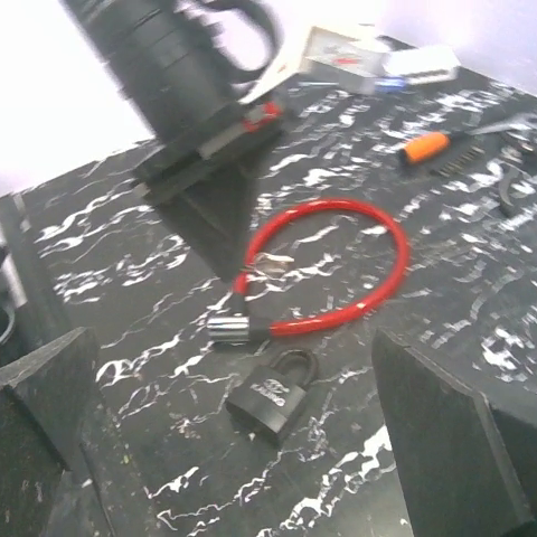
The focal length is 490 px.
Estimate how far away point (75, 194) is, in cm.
68.8
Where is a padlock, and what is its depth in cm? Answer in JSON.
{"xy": [265, 402], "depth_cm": 40.4}
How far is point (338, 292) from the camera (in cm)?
50.3
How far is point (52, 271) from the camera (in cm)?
58.9
